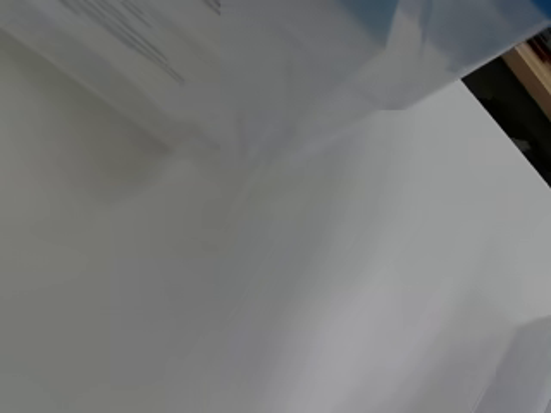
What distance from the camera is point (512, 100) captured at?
3.428 ft

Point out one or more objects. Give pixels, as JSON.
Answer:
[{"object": "translucent box wall", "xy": [259, 78]}]

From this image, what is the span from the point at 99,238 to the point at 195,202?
5.8 centimetres

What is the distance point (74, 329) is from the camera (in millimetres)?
220

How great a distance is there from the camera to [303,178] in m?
0.341

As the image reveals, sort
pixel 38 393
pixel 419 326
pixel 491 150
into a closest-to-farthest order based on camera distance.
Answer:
pixel 38 393 < pixel 419 326 < pixel 491 150

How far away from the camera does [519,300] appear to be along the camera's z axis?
1.418 feet

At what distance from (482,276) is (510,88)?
73.7cm

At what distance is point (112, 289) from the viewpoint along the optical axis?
0.774 ft

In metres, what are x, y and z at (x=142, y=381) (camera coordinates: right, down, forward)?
(-0.058, 0.075, 0.227)

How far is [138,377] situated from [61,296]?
4.8cm

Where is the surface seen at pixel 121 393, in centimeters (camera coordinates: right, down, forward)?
(-6.5, 7.8, 22.0)

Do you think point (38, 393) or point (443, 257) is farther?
point (443, 257)

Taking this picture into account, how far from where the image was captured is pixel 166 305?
248mm

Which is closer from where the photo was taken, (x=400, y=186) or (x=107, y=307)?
(x=107, y=307)

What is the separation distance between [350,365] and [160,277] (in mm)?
121

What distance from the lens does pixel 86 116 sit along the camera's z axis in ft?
0.871

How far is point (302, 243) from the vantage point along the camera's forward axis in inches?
12.44
